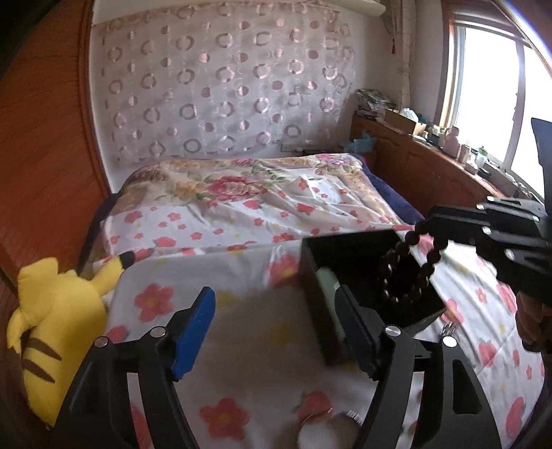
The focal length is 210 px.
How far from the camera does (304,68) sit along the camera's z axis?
55.89 inches

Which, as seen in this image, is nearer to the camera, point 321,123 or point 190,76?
point 190,76

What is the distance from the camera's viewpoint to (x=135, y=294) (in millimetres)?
216

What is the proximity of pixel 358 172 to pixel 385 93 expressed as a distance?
1.414m

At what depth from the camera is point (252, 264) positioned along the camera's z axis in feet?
0.875

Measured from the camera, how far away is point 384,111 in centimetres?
154.3

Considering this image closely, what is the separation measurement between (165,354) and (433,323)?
0.938 feet

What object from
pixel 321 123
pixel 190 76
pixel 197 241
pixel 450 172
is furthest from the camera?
pixel 321 123

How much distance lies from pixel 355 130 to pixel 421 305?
214.0cm

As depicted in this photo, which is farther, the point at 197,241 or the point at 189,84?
the point at 189,84

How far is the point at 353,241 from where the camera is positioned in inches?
9.35

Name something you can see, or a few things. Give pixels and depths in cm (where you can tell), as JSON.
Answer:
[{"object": "flowered bed", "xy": [242, 221], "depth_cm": 74.3}, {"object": "open black jewelry box", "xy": [312, 276], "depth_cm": 20.1}, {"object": "yellow plush toy", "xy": [55, 311]}, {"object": "dark wooden bead bracelet", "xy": [411, 269]}]

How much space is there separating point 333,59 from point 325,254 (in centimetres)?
203.5

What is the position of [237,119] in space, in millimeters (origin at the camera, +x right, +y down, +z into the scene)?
(-334, -1000, 1628)

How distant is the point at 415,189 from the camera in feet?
4.403

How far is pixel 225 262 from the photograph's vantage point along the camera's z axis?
26.6cm

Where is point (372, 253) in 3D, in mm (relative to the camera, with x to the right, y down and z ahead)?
(122, 23, 248)

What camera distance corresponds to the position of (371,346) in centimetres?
6.7
